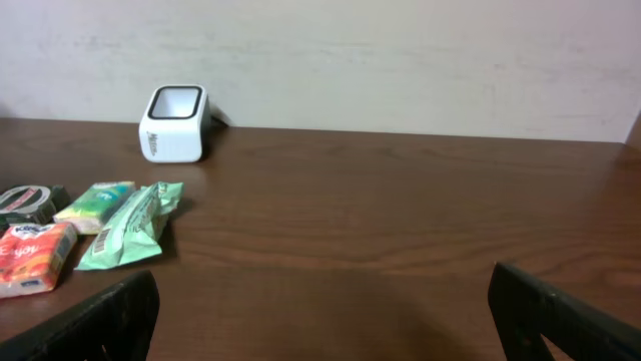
[request] Could you tell me how long the teal packet near (125, 242) is in the real world?
[reply] 10.5 cm
[request] From this vantage point, how far off is the teal packet near (125, 242)?
[reply] 29.8 cm
